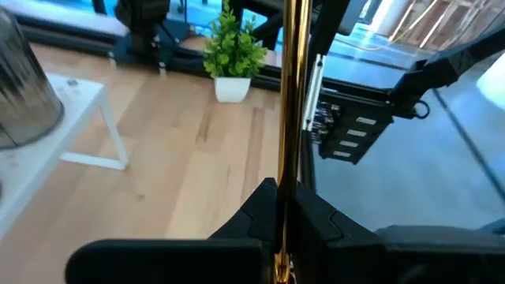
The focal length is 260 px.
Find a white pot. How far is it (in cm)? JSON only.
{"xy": [232, 87], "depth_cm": 50.0}
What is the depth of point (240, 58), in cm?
45.4
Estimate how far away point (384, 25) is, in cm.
301.0
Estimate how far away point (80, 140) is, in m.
0.41
